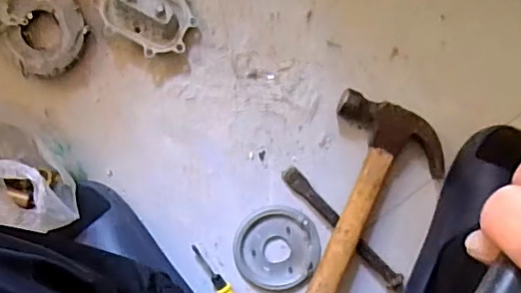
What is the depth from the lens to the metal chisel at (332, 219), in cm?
67.8
